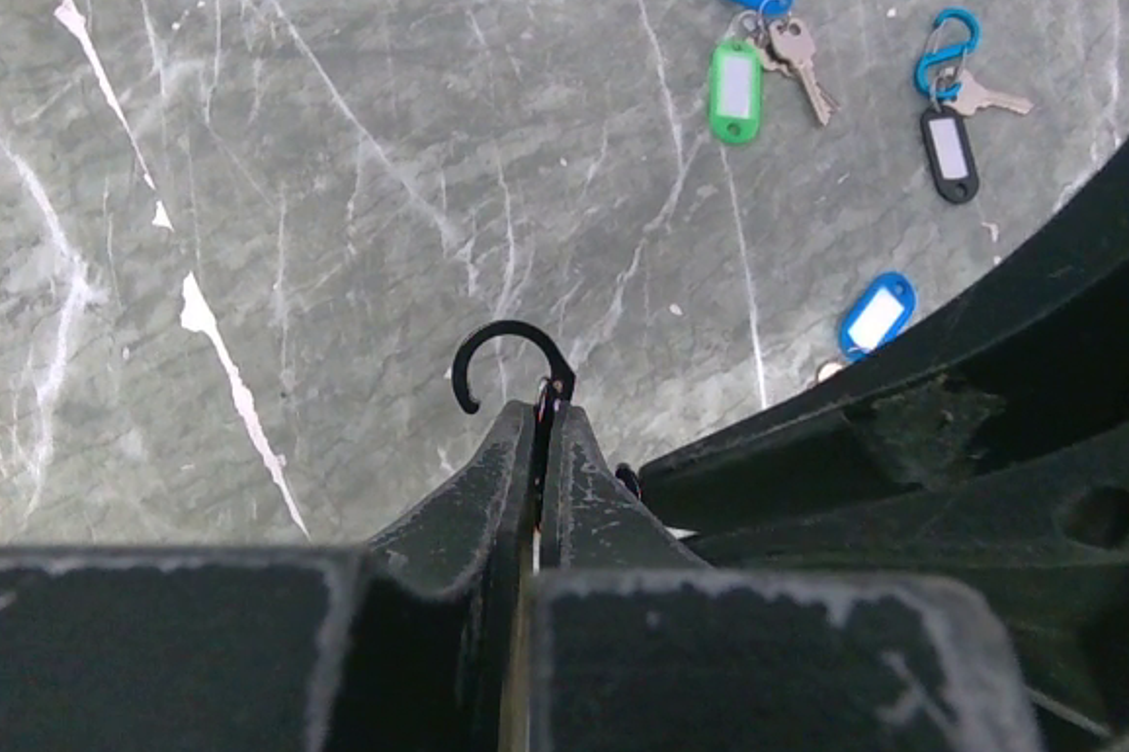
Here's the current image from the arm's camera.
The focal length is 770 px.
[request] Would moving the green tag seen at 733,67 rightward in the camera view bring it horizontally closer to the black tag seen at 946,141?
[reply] Yes.
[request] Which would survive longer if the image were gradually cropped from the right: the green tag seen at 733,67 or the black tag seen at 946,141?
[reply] The green tag.
